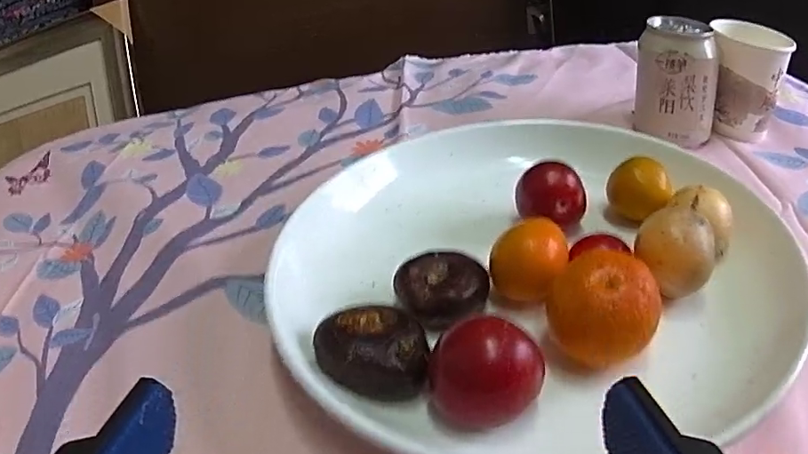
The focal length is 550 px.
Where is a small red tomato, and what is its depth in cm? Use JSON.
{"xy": [486, 365], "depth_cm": 17.9}
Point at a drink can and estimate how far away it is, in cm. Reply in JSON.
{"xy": [674, 105], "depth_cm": 35.5}
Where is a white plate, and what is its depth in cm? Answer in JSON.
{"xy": [724, 354], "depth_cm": 20.1}
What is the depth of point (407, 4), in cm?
104.5
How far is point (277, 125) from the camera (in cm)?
46.5
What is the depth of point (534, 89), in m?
0.478
